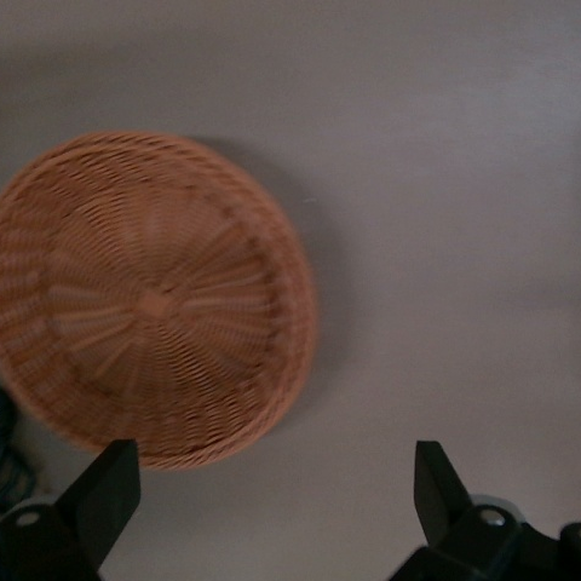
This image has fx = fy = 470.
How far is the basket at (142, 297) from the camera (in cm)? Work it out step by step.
Actual size ~ 28.8 cm
Edge pixels: (145, 133), (145, 465)
Size in the image = 465 - 133 = 332 px
Depth = focal length * actual size / size in the image = 470 * 28.8 / 332 = 40.8 cm
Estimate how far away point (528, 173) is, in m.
0.393
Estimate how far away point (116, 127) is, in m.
0.403
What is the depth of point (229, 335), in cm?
43.1
